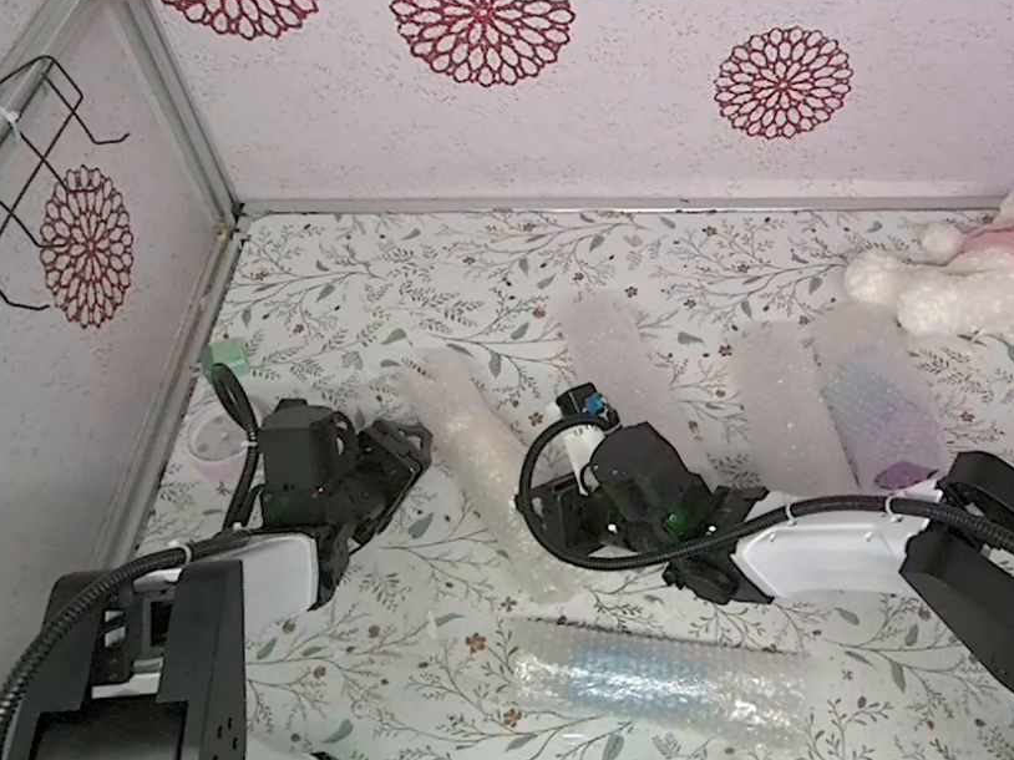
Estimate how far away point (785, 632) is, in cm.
88.0
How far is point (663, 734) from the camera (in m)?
0.819
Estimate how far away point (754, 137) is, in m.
1.214
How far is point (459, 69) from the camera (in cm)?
112.2
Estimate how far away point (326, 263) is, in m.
1.180
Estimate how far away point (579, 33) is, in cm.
108.7
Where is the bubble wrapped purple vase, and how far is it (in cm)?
(885, 410), 93.0 cm
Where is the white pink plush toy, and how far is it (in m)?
(978, 283), 1.010 m
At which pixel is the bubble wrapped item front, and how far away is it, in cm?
(764, 692), 80.3 cm
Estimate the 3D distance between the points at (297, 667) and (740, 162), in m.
0.791
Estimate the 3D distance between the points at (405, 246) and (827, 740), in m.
0.753
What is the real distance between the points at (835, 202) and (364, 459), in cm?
73.7
